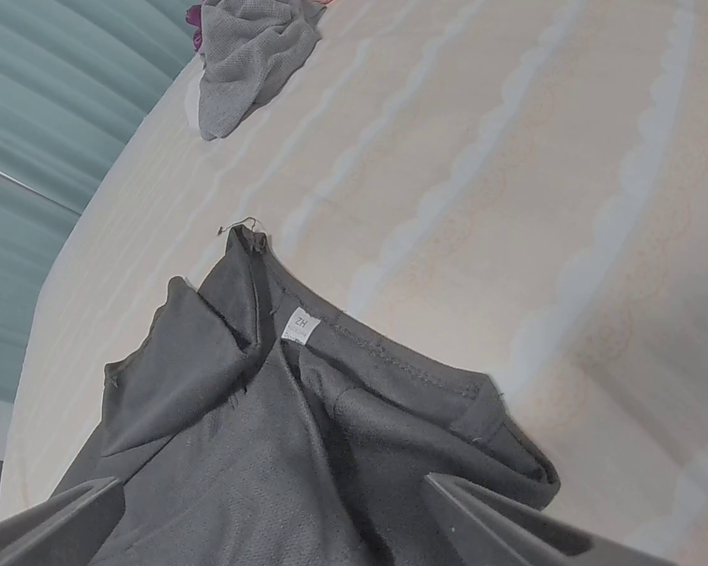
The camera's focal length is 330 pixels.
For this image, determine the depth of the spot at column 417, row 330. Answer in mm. 144
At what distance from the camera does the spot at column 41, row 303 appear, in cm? 83.7
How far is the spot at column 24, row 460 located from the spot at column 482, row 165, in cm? 77.4
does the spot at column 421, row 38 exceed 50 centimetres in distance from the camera No.
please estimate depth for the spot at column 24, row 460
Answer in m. 0.348
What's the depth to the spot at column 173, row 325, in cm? 23.3
